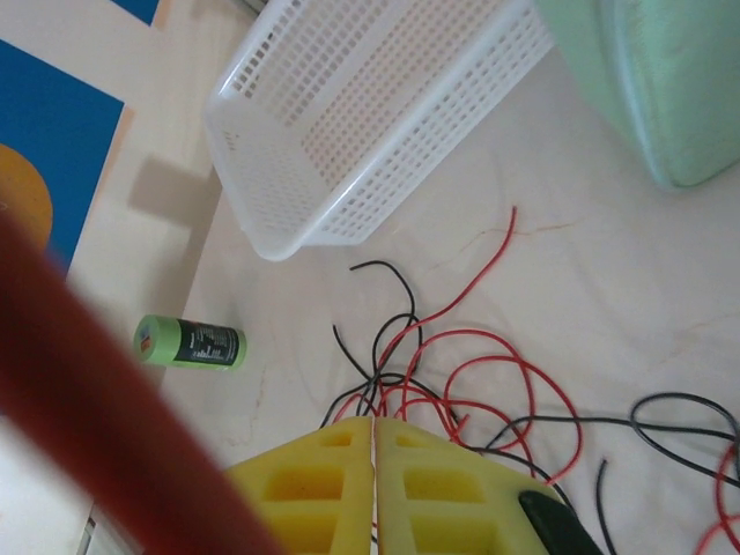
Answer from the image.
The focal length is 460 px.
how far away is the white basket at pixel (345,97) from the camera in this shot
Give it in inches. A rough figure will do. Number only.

20

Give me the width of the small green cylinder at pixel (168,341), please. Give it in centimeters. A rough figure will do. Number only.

5

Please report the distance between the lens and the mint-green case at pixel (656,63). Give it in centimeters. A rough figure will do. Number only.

17

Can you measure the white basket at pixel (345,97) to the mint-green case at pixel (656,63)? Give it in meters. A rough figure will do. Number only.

0.38

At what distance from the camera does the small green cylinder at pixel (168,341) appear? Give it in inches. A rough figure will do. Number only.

17

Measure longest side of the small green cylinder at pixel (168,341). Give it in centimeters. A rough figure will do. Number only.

12

